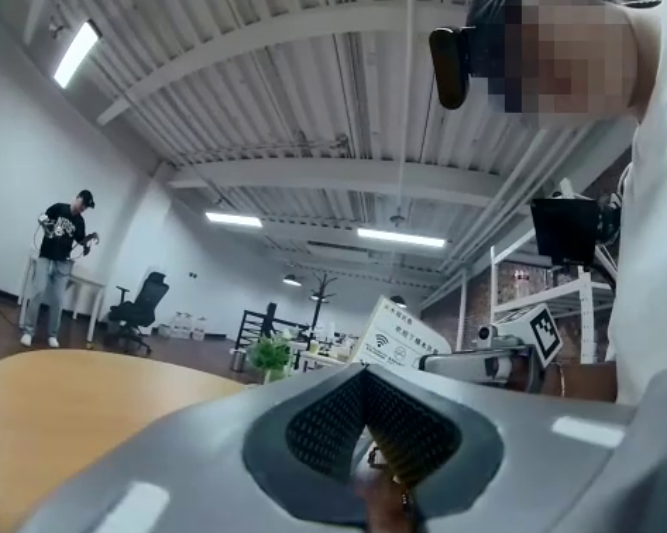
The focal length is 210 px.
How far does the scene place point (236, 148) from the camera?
264.5cm

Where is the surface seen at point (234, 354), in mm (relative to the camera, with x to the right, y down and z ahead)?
(-1680, 1485, 3353)

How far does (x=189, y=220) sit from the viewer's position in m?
4.12

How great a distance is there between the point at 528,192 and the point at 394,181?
1.47m

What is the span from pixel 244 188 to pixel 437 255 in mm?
3808

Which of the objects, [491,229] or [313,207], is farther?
[313,207]

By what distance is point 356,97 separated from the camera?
161.2 centimetres

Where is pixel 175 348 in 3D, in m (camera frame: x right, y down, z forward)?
(-2.739, 1.422, 3.174)

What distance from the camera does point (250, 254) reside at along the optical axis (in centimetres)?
542.8

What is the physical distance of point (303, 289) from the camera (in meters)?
5.05

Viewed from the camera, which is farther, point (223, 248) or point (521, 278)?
point (223, 248)

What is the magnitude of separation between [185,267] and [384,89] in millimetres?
4720

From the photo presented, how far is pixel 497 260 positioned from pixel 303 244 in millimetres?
4105

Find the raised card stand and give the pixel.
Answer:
[398,334]

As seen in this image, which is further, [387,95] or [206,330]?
[206,330]

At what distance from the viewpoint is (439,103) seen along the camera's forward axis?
4.754 feet

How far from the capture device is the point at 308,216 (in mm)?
4184

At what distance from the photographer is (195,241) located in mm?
4314
